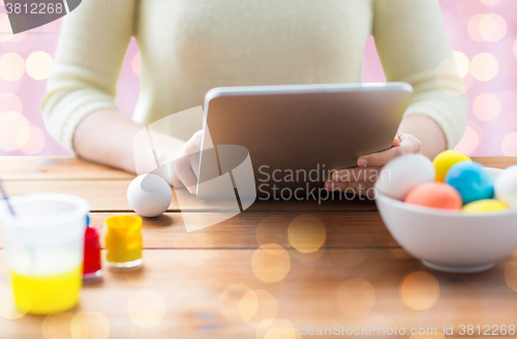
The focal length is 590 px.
how long is the thing, the yellow paint jar near (123, 243)
(Unit: mm)
=> 49 mm
How long is the red paint jar near (92, 256) in actual size? (Unit: mm)
=> 47 mm
How wide do my fingers need to spread to hold the yellow paint jar near (123, 243)? (Unit: mm)
=> 32 mm
